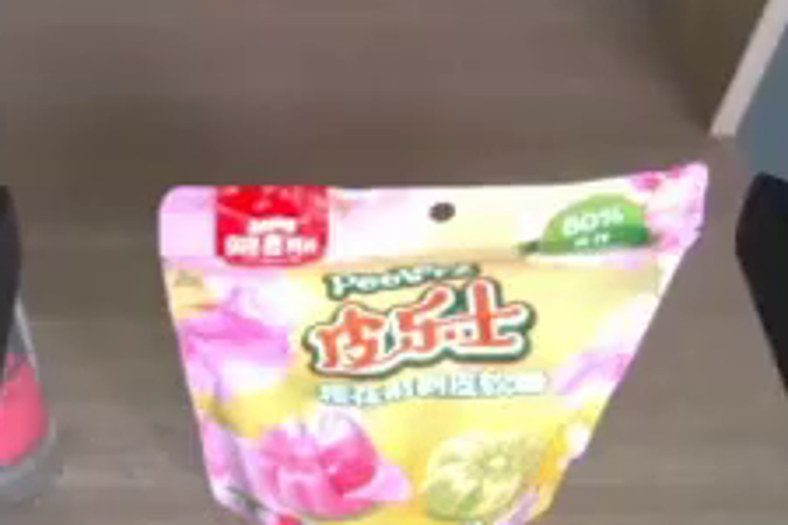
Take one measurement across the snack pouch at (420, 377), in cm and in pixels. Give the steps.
Physical span ~ 15.4 cm
Edges: (186, 387), (623, 369)
Span in pixels = sqrt((623 - 186)**2 + (387 - 369)**2) = 437 px
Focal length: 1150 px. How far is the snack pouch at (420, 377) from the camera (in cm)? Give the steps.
Distance = focal length * physical span / span in pixels = 1150 * 15.4 / 437 = 40.5 cm
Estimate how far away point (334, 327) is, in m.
0.37
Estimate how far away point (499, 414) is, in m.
0.41
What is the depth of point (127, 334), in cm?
56.0
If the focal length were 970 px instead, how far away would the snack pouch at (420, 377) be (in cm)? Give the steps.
Distance = focal length * physical span / span in pixels = 970 * 15.4 / 437 = 34.2 cm
